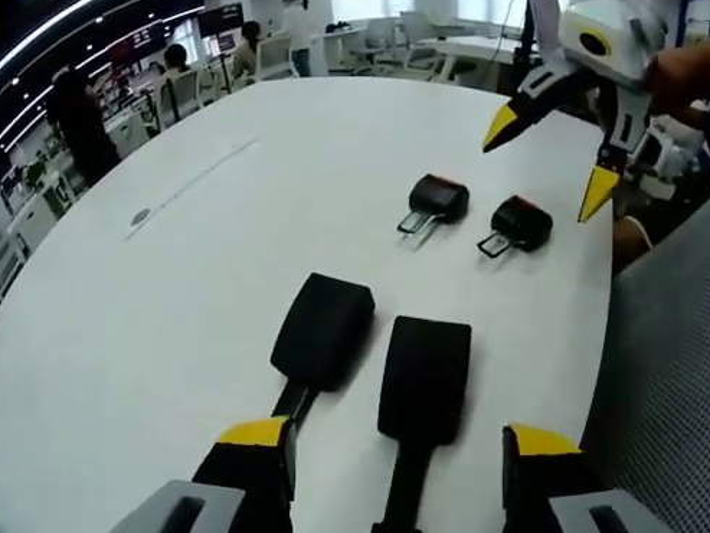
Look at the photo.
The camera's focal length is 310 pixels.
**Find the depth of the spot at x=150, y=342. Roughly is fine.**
0.25 m.

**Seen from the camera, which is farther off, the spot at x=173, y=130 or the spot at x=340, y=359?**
The spot at x=173, y=130.

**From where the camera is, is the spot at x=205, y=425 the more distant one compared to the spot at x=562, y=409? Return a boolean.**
True

